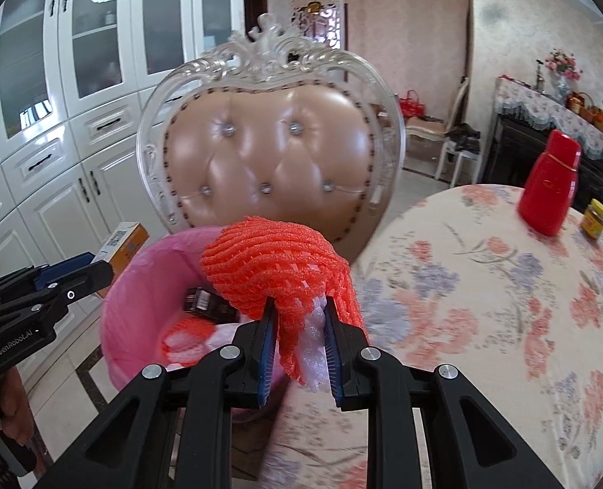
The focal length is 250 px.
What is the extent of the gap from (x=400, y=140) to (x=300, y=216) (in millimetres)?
251

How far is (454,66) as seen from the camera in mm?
2395

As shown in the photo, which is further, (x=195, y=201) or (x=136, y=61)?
(x=136, y=61)

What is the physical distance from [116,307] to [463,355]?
0.416 m

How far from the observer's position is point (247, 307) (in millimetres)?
129

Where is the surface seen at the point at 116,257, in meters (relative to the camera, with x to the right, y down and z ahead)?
(-0.132, 0.010, 0.147)

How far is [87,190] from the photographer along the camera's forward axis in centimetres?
83.8

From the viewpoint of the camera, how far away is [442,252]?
0.350 metres

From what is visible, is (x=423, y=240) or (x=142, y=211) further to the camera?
(x=142, y=211)

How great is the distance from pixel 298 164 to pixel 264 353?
41.4 cm

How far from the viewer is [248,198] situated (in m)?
0.478

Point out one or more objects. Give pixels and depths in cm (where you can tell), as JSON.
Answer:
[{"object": "small yellow-lidded jar", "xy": [596, 218]}, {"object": "red bottle", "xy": [550, 183]}, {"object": "box", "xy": [126, 243], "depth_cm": 15.6}, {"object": "bin", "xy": [132, 301], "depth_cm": 28.2}, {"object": "floral-cloth table", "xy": [482, 301], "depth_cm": 27.7}, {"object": "dark packet", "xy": [206, 303], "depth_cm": 36.0}]

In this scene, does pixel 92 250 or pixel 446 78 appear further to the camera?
pixel 446 78

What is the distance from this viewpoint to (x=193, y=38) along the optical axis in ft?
3.157

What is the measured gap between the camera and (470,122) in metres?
1.855

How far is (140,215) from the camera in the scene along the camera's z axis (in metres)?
1.166

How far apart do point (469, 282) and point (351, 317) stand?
288 millimetres

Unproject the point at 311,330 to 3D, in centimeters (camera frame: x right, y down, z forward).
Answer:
(0.5, 3.7, 10.6)
